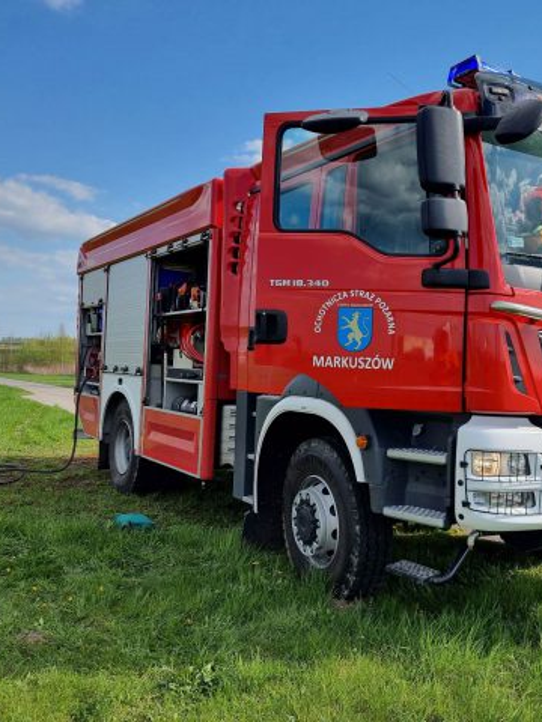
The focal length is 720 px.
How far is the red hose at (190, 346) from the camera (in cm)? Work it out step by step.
Opposite edges: (196, 324), (197, 364)
Real size ≈ 35.4 cm
Size in pixels = √((197 - 196)² + (364 - 324)²) = 40 px
Depth = focal length · real size / size in pixels = 720 · 35.4 / 40 = 637.2 cm
